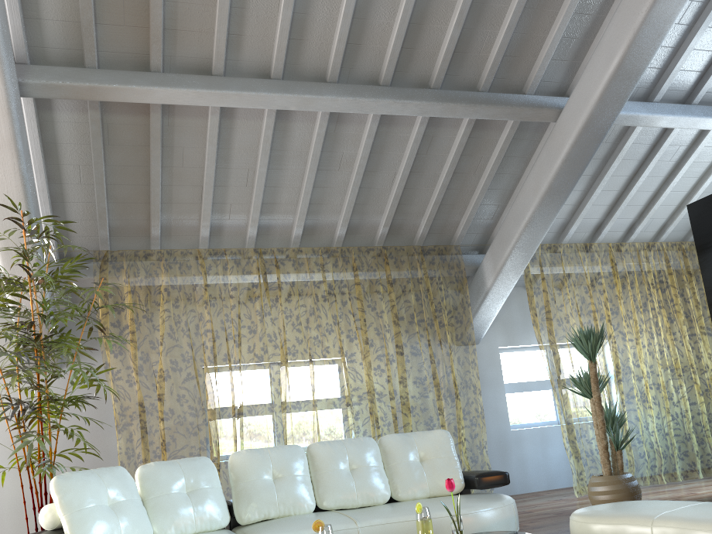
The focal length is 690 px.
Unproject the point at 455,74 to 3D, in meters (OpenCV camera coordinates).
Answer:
(0.79, -1.53, 5.49)

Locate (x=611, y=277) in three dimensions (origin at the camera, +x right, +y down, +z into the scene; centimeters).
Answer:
(517, 21, 1393)

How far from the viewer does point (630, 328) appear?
44.1ft

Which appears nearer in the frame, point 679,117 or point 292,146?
point 292,146

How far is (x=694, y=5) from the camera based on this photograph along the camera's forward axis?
549cm

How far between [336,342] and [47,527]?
8.76 metres

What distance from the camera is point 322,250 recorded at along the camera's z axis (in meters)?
12.4

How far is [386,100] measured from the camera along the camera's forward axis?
5.22 metres

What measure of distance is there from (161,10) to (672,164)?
5143 mm

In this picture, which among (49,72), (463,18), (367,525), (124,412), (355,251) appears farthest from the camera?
(355,251)

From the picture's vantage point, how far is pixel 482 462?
38.8 ft

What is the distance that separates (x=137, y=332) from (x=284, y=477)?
870 centimetres

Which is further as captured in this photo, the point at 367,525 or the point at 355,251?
the point at 355,251

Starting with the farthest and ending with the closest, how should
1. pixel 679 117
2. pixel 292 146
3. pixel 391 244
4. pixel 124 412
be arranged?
pixel 124 412, pixel 391 244, pixel 679 117, pixel 292 146

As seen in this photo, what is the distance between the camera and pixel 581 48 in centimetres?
557

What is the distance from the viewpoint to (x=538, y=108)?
18.4 ft

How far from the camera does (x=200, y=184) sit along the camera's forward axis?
19.0ft

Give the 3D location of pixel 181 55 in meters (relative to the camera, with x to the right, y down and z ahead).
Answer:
(-1.23, -1.49, 4.84)

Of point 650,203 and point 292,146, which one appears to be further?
point 650,203

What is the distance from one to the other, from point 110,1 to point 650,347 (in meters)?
12.5

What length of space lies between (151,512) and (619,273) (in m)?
12.4

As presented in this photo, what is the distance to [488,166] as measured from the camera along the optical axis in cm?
634

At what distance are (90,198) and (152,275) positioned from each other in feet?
20.9
